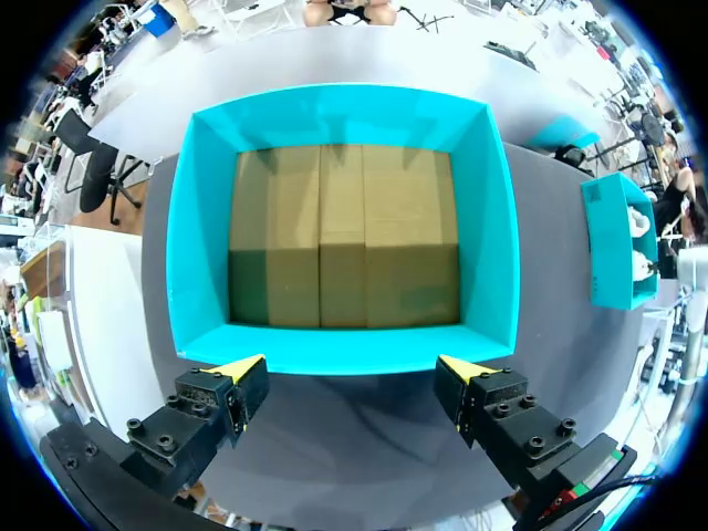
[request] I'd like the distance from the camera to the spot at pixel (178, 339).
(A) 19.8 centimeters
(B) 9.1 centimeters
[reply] (A) 19.8 centimeters
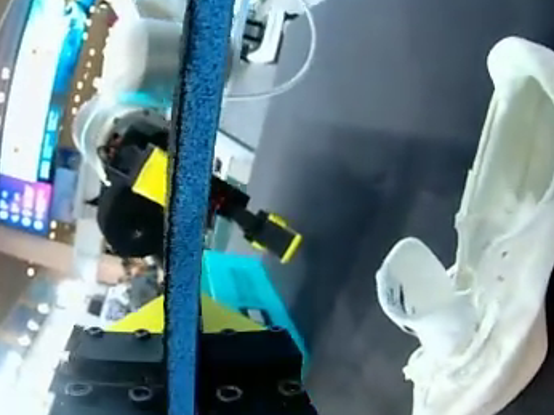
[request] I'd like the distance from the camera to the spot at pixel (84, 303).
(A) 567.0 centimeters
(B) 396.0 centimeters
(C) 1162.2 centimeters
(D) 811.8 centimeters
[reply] (A) 567.0 centimeters
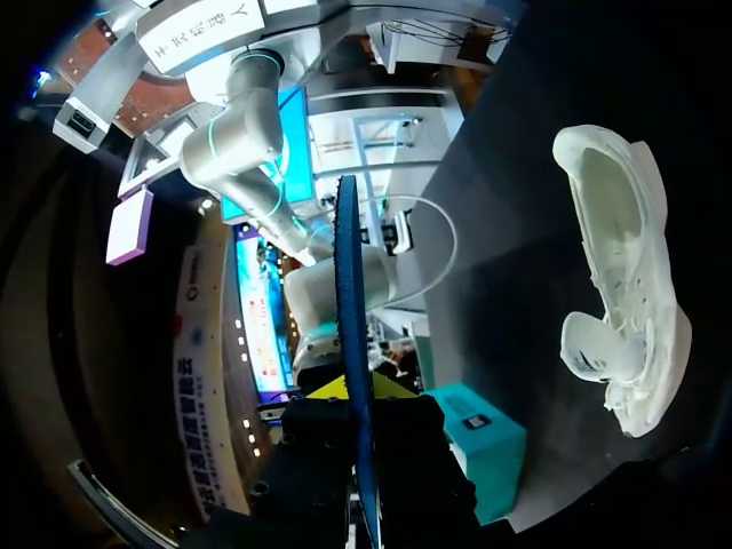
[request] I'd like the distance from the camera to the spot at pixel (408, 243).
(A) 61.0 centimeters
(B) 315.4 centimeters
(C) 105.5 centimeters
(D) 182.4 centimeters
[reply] (B) 315.4 centimeters
